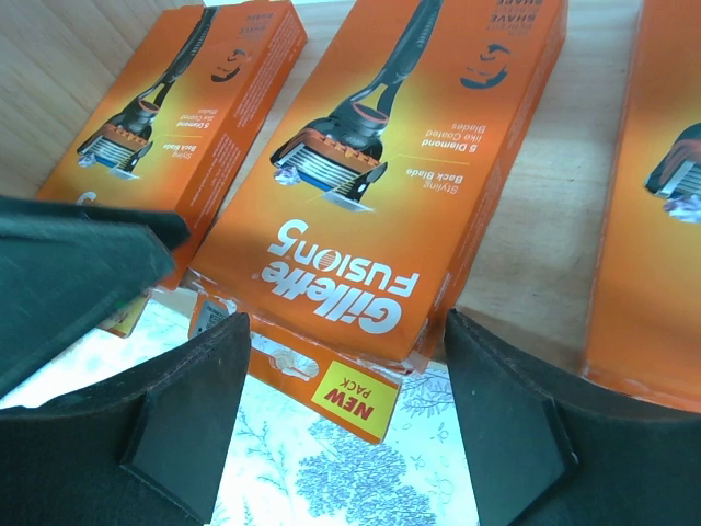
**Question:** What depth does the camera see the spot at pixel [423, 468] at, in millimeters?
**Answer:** Looking through the camera, the spot at pixel [423, 468] is about 334 mm away.

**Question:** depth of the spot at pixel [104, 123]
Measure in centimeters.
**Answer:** Measured from the camera, the spot at pixel [104, 123] is 24.3 cm away.

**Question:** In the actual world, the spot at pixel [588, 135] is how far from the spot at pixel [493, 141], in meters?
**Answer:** A straight line from the spot at pixel [588, 135] to the spot at pixel [493, 141] would be 0.043 m long.

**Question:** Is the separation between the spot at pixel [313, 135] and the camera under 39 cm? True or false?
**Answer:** True.

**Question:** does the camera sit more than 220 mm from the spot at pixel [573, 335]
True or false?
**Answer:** False.

